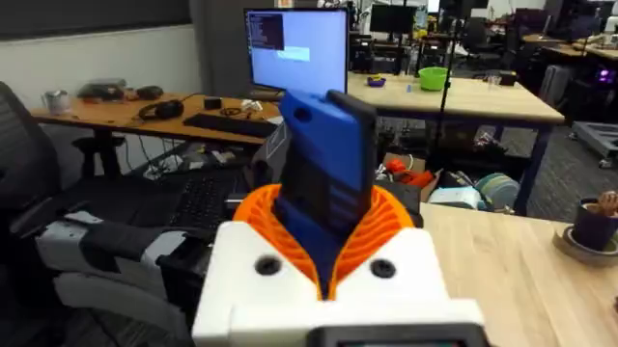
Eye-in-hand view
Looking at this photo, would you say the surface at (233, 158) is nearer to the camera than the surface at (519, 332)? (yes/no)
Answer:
no
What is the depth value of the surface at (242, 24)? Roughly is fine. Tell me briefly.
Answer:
The depth is 2.9m.
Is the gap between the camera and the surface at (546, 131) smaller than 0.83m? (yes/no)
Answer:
no
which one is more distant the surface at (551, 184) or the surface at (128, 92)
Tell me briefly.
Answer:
That would be the surface at (551, 184).
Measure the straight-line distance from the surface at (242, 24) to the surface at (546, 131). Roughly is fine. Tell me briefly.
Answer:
Roughly 2.3m in a straight line.
